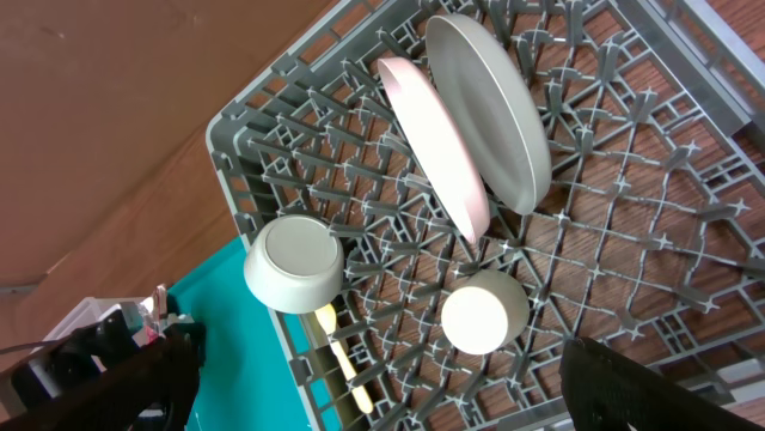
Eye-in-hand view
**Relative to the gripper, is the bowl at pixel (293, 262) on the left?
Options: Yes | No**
Yes

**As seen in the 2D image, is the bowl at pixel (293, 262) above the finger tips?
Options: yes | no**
yes

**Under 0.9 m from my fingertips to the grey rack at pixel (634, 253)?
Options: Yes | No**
Yes

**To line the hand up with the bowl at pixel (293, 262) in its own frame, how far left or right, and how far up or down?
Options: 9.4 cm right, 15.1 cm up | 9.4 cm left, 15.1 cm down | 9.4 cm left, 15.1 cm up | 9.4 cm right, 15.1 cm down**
9.4 cm left, 15.1 cm down

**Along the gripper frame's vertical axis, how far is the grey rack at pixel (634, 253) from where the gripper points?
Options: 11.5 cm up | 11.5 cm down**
11.5 cm down

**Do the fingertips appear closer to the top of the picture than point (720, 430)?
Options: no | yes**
yes

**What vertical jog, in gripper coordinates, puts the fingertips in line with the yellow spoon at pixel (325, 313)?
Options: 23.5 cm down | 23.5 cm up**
23.5 cm down

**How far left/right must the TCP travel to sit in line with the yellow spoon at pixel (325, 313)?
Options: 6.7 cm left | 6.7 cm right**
6.7 cm left

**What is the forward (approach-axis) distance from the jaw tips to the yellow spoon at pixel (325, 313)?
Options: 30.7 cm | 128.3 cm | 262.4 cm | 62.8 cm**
30.7 cm

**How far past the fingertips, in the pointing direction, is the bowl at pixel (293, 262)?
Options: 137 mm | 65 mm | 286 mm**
286 mm

